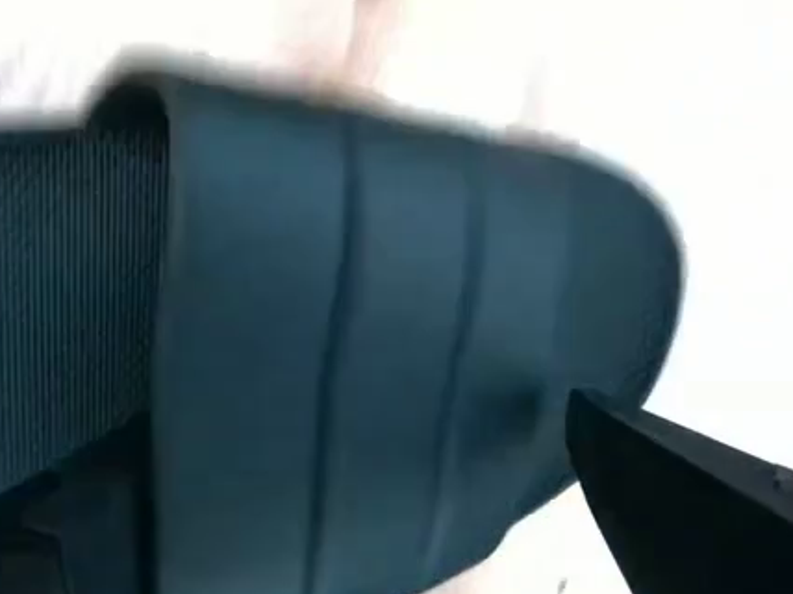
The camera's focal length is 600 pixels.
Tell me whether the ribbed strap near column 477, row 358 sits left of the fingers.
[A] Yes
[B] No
B
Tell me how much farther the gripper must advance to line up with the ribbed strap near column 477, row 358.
1.4 cm
